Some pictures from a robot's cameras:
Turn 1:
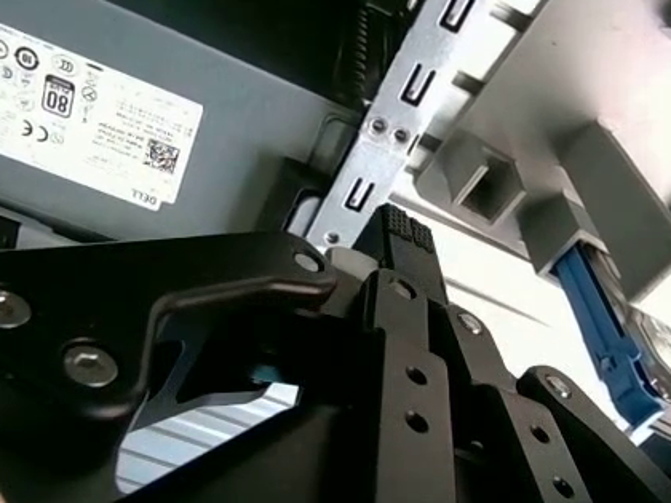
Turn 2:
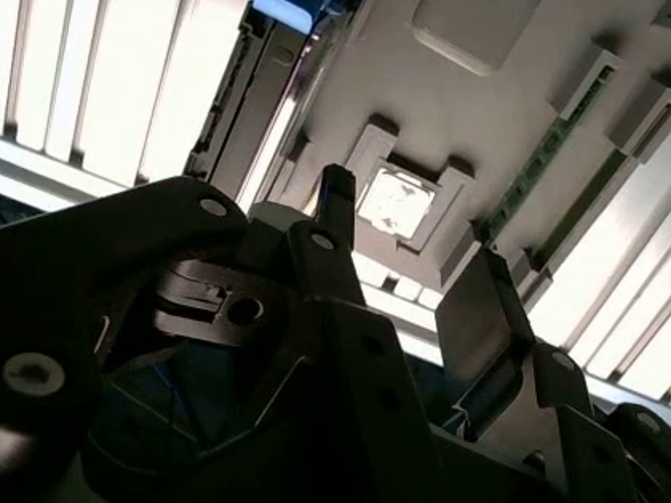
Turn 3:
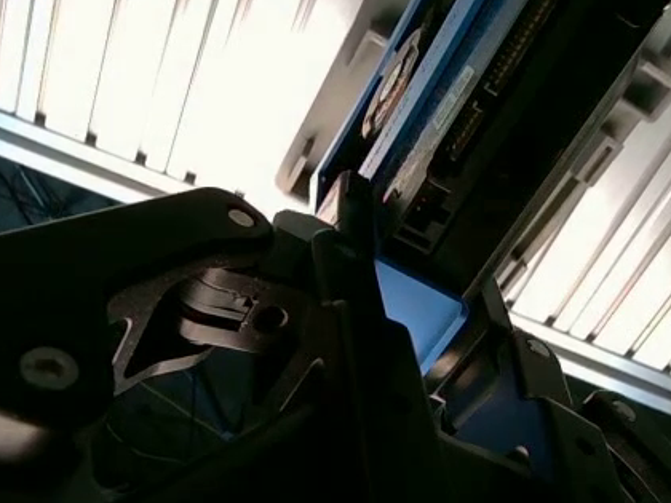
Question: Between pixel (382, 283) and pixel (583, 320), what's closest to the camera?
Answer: pixel (382, 283)

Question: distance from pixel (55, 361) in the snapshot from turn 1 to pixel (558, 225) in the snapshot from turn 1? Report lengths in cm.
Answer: approx. 33.6 cm

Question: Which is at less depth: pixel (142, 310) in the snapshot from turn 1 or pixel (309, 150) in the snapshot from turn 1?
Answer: pixel (142, 310) in the snapshot from turn 1

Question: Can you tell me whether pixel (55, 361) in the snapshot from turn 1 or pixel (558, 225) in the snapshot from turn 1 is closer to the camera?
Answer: pixel (55, 361) in the snapshot from turn 1

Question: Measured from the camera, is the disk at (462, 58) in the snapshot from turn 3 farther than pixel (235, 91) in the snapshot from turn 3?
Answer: no

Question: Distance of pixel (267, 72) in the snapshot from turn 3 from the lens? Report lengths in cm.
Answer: approx. 46.0 cm

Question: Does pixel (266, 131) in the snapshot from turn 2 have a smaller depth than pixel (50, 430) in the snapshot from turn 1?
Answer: no

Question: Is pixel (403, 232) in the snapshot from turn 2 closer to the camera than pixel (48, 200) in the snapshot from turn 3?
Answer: yes

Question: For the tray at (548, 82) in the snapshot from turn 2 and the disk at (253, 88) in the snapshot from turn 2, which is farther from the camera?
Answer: the tray

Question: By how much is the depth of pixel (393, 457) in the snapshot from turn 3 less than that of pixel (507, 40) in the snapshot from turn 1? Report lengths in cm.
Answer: 26.1 cm

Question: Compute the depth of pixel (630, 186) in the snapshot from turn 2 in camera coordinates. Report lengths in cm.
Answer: approx. 34.5 cm

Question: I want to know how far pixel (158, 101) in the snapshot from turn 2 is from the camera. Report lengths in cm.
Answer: approx. 35.4 cm

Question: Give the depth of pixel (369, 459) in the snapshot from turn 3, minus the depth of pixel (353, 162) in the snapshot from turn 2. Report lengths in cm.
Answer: -26.7 cm

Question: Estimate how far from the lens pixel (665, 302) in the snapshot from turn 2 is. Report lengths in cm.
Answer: approx. 37.3 cm

